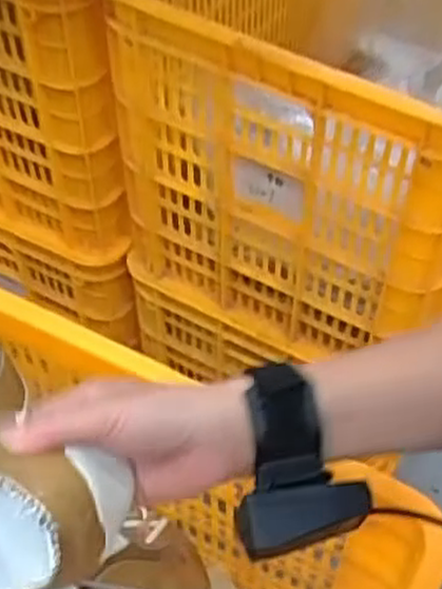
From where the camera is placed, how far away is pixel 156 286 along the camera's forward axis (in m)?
1.101

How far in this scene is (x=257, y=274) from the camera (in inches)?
39.10

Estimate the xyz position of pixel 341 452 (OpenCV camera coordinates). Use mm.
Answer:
(63, 83, 411)

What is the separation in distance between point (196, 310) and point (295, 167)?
30.4 centimetres

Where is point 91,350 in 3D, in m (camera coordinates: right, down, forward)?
(-0.100, 0.045, 0.628)

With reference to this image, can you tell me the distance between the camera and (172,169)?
3.139ft

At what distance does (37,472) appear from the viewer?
0.379 meters

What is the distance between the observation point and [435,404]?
407 millimetres

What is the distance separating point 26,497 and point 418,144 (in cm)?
50.4

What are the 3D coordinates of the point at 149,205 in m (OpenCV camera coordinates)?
(-0.085, -0.099, 1.007)

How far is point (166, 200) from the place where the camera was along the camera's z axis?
3.251 feet

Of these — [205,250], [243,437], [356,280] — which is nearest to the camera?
[243,437]

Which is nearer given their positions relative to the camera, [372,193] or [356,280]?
[372,193]

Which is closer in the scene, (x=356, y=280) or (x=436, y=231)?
(x=436, y=231)

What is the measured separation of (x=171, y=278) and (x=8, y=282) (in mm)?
342

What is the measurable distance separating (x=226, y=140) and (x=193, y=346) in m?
0.362

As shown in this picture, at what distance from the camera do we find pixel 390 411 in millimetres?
407

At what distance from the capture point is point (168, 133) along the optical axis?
36.33 inches

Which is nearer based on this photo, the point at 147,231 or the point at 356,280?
the point at 356,280

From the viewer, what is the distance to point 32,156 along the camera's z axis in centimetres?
106.0

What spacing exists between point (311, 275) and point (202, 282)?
0.170 metres

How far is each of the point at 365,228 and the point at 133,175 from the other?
30.2 cm

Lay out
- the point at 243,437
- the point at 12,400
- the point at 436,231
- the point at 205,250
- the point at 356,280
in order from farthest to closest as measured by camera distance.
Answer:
the point at 205,250 > the point at 356,280 > the point at 436,231 > the point at 12,400 > the point at 243,437
